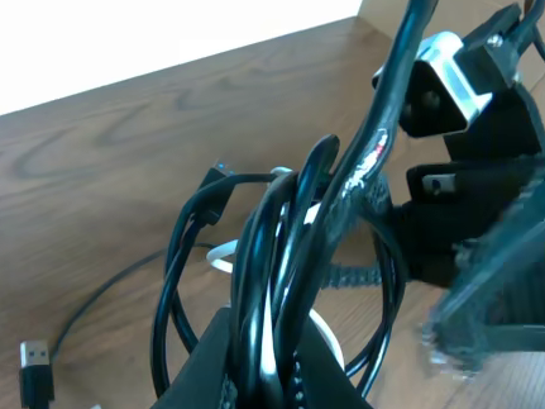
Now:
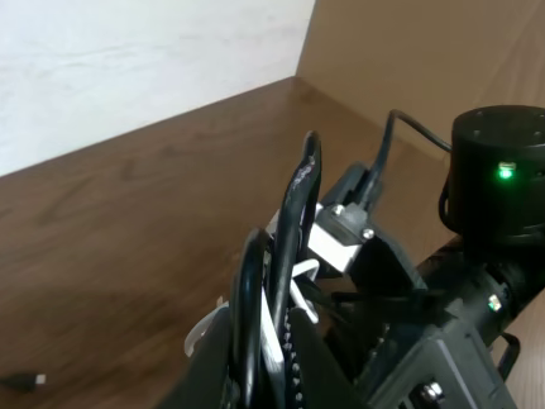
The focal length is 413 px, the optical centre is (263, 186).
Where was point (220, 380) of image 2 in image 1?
on the gripper
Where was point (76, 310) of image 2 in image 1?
[130, 230]
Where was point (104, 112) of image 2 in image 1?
[161, 38]
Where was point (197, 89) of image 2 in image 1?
[256, 21]
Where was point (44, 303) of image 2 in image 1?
[101, 220]
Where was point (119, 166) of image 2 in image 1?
[174, 95]
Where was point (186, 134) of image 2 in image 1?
[241, 68]
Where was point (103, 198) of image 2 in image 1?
[157, 125]
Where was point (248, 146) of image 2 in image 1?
[304, 85]
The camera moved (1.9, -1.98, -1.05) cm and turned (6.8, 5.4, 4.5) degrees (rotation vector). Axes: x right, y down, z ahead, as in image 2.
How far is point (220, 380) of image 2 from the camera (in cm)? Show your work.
Match in image 1: it moves with the camera, so can't triangulate
Depth by eye: about 6.4 cm
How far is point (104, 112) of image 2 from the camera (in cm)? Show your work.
Match in image 1: (161, 38)
Lens distortion: small
With the camera's turn undone = (161, 38) rotated by (-6.8, -5.4, -4.5) degrees = (113, 98)
Shift in y = 98 - 112 = -14 px
Pixels from centre = 98 - 186 = -88 px
Depth = (focal length * move down - pixels from centre * move ahead) / shift = (413 * (-1.98) - (-88) * (-1.05)) / (-14) = (-817.74 - 92.4) / (-14) = -910.14 / (-14) = 65.0 cm
